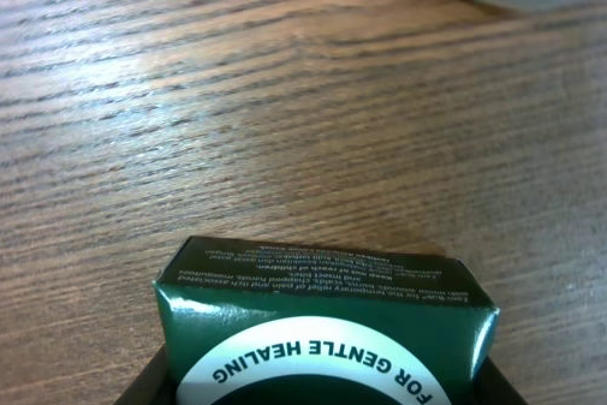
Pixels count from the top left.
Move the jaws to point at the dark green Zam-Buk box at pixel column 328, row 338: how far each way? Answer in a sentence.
In the wrist camera view, aligning the jaws with the dark green Zam-Buk box at pixel column 328, row 338 takes a move of 2 mm right and 24 mm up.
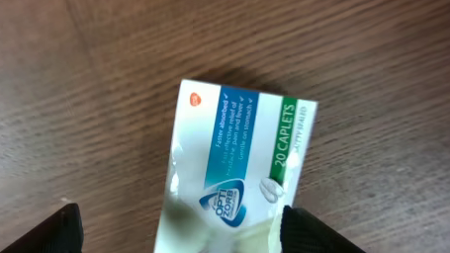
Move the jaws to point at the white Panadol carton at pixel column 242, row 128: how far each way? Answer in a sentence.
In the wrist camera view, aligning the jaws with the white Panadol carton at pixel column 242, row 128 takes a move of 19 mm right and 16 mm up.
